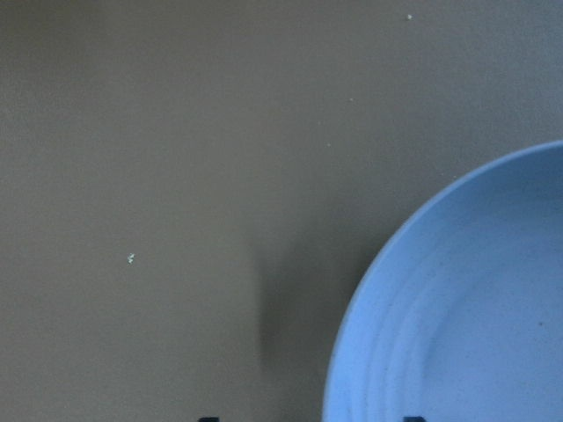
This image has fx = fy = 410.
Along the camera's viewing axis, point column 132, row 90 is 19.3 cm out.
Seen from the camera, point column 351, row 27 lies at a depth of 19.6 cm.
The distance from the camera to point column 42, row 214 is 18.9 cm.
Point column 376, row 315 appears at a camera distance of 17.4 cm.
Judging by eye, point column 227, row 354 is 18.3 cm from the camera.
The image puts point column 537, row 124 at a depth of 19.2 cm.
The distance between the lens and point column 305, row 259 is 18.7 cm.
